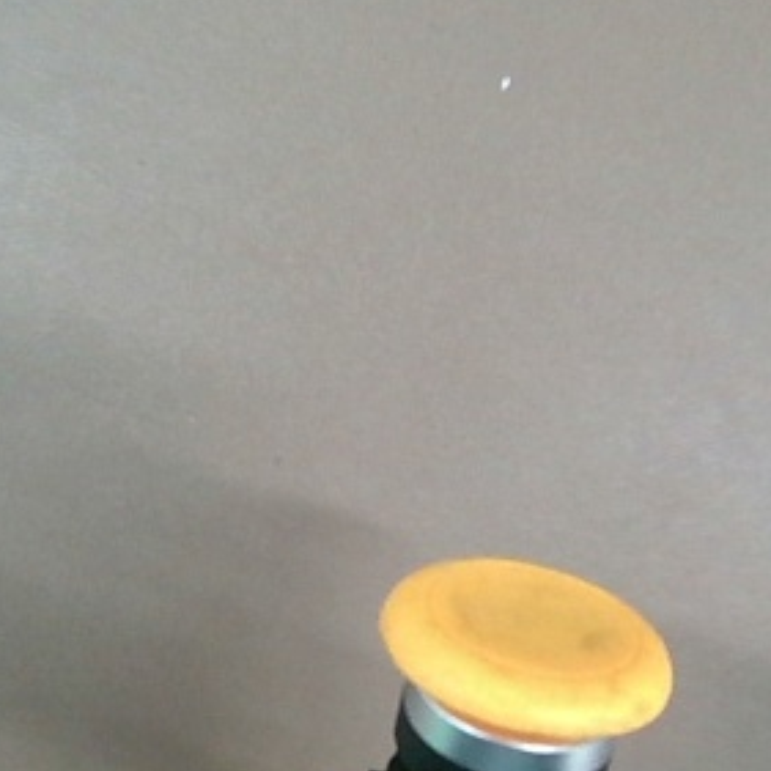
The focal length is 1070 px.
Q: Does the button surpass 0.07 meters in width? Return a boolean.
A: false
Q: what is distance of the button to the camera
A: 0.127 meters
